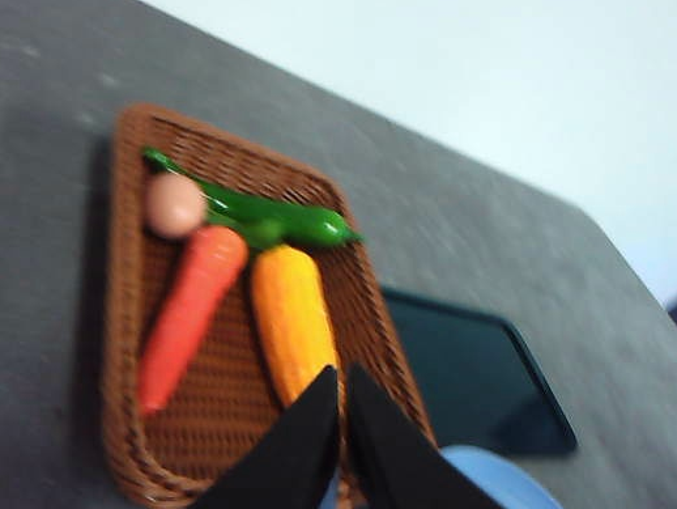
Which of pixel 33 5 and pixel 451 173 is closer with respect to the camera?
pixel 33 5

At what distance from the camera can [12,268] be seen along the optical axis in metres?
0.352

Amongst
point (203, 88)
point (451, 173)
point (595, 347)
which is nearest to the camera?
point (203, 88)

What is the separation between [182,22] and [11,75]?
28.9 cm

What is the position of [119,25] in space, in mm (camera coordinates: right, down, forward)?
(-229, -240, 619)

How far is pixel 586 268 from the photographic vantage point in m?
0.975

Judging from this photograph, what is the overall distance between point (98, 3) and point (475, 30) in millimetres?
488

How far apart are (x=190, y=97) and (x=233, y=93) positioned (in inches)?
2.88

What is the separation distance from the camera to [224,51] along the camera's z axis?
2.388 feet

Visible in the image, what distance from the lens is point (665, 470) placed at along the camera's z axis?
2.168 feet

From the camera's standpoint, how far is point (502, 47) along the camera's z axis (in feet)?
2.803

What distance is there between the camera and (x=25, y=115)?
44.6 centimetres

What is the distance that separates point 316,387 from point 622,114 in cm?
106.5

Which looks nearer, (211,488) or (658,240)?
(211,488)

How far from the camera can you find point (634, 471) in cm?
61.8

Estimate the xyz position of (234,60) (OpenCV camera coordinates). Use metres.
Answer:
(-0.128, -0.238, 0.725)

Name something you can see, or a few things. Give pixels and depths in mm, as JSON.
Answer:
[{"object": "counter", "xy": [20, 158], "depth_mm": 414}, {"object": "green vegetable", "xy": [267, 219], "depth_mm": 449}, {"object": "peach", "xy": [175, 204], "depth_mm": 402}, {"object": "carrot", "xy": [188, 314], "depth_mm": 351}, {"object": "corn", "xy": [292, 319], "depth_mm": 382}, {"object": "basket", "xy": [131, 314], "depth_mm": 298}]

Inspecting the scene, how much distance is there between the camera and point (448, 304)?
2.035ft
